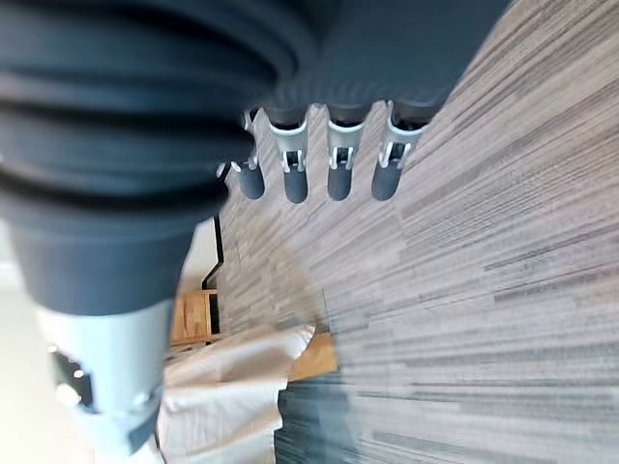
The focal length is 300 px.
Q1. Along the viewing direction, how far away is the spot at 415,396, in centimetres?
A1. Roughly 76.0 centimetres

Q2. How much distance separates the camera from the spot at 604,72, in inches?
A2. Roughly 17.9 inches

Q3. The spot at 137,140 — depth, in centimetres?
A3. Roughly 5.4 centimetres

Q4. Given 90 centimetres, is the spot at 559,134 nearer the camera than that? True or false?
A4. True

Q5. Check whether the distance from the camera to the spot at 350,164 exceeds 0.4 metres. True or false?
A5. False

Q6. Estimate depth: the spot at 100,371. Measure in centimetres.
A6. Roughly 10.3 centimetres

